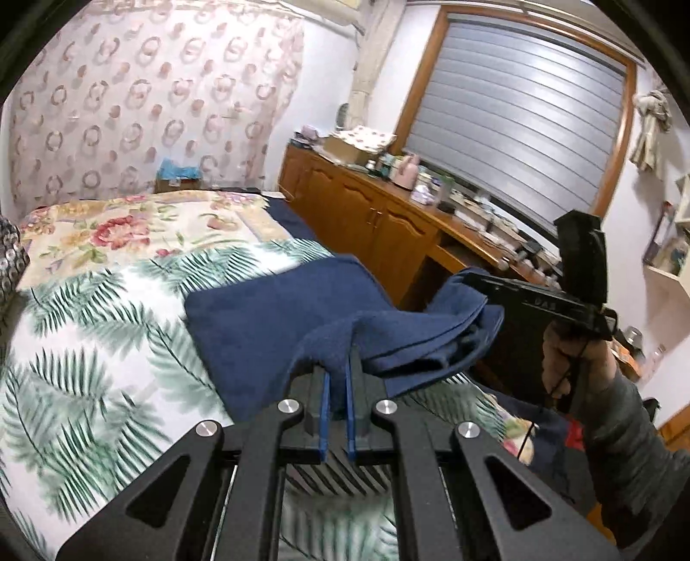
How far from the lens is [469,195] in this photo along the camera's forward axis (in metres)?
1.47

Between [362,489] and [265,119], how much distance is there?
7.006ft

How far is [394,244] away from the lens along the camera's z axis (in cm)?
138.9

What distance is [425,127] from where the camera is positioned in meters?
1.54

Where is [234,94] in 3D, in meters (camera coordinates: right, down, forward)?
(-0.730, -1.369, 1.388)

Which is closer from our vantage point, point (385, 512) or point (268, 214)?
point (385, 512)

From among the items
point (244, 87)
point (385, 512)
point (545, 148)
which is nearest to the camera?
point (385, 512)

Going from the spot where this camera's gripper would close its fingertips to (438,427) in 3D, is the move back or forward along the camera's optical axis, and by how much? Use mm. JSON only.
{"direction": "back", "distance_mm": 57}

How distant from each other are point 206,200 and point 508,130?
5.669ft

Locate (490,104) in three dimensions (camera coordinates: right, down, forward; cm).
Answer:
(93.9, -114.7, 114.9)

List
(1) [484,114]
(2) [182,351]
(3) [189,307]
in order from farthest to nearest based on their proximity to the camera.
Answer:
(1) [484,114]
(3) [189,307]
(2) [182,351]

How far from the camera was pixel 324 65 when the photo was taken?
1573 mm

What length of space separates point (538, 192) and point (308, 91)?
71.28 inches

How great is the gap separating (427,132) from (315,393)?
1942mm

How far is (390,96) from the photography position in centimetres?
159.7

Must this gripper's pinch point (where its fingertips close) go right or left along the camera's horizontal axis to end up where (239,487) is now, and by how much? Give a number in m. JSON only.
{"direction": "left", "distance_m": 0.023}

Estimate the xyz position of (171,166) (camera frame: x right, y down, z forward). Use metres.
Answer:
(-1.145, -0.842, 1.415)

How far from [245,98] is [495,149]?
5.580 ft

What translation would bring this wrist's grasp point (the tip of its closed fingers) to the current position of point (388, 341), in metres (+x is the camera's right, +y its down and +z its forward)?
(0.026, -0.008, 0.004)

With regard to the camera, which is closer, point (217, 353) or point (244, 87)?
point (217, 353)

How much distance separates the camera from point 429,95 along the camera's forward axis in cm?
143.5

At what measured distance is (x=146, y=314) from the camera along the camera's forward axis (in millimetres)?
238

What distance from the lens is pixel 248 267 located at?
36.5 cm

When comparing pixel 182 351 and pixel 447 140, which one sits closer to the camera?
pixel 182 351

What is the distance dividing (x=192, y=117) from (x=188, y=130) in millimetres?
97

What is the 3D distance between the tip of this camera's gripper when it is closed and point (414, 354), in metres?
0.04

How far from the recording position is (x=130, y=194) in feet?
4.43
